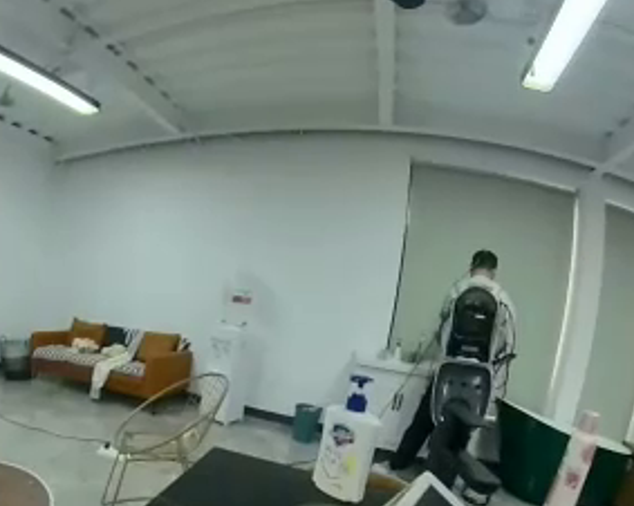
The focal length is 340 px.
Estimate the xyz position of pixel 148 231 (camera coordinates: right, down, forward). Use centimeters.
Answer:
(-166.3, -29.3, 324.1)

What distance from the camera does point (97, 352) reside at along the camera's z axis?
272.6 cm

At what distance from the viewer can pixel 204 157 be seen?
330.1cm

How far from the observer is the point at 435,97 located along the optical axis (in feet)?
9.044

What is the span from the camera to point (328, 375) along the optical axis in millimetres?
2811

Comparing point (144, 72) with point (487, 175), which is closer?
point (144, 72)

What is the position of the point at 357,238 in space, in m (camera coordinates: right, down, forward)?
(0.337, -0.125, 3.011)

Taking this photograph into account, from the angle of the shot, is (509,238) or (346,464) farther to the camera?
(509,238)

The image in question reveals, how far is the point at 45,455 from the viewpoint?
1286mm

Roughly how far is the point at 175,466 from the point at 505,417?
2351mm

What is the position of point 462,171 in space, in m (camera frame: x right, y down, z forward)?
(1.252, -0.735, 3.087)

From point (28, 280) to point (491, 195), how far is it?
15.874ft

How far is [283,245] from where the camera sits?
120.47 inches

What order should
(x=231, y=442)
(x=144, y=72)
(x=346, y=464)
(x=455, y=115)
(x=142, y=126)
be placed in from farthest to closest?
1. (x=142, y=126)
2. (x=455, y=115)
3. (x=144, y=72)
4. (x=231, y=442)
5. (x=346, y=464)

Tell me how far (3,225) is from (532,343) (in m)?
5.381

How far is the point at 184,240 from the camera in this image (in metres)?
3.179

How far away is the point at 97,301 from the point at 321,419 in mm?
2703

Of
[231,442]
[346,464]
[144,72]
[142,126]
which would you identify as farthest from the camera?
[142,126]

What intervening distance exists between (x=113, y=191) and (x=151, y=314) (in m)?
1.478

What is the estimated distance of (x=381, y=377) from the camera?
235.4 cm

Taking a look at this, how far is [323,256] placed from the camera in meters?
3.009

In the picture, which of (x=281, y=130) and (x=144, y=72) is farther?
(x=281, y=130)

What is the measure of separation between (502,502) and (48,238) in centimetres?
524.6
